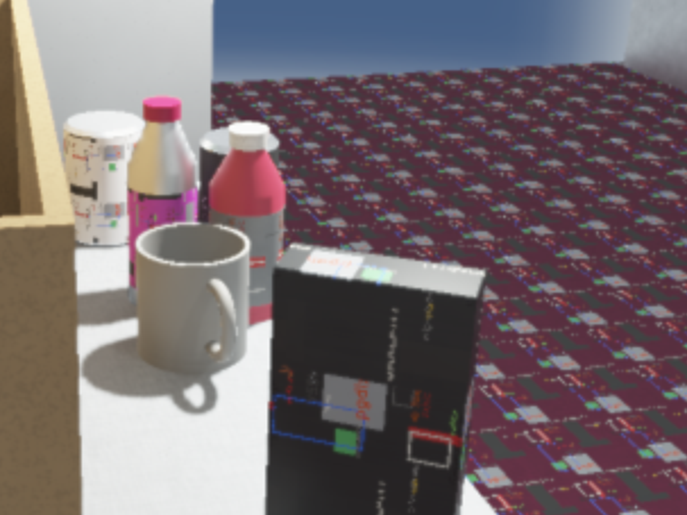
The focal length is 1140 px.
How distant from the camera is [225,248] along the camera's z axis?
85.8 cm

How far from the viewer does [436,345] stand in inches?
21.32

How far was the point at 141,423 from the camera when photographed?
751 millimetres

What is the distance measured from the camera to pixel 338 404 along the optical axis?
1.855 ft

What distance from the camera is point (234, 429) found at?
75.2cm

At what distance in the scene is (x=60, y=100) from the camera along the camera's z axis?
1197 mm

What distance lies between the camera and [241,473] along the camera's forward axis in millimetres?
707

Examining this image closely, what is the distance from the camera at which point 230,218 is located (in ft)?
2.836

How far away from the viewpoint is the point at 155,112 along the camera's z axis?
2.816 feet

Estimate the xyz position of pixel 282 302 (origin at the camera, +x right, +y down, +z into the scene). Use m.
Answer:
(-0.029, 0.022, 0.553)
